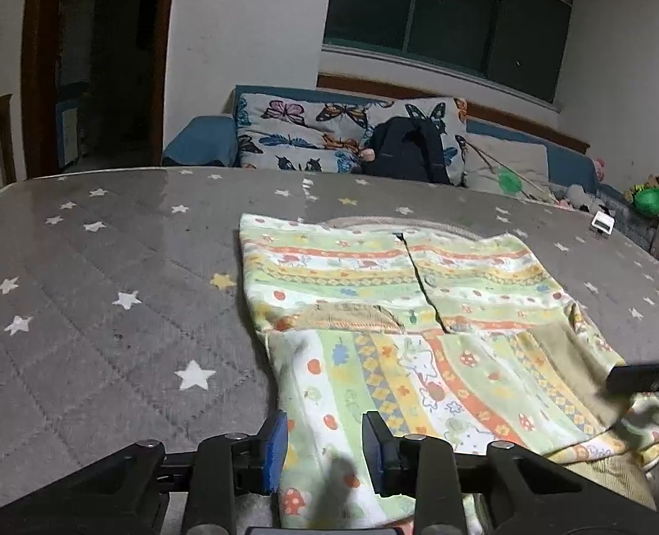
Query: Need depth of the grey star-print mattress located at x=80, y=320 from the camera. (in cm)
Result: 25.2
Query: Need depth of the black backpack located at x=404, y=151 from the camera. (in cm)
Result: 161.4
Query: Need depth of pixel x=308, y=231 from the camera. (in cm)
Result: 39.5
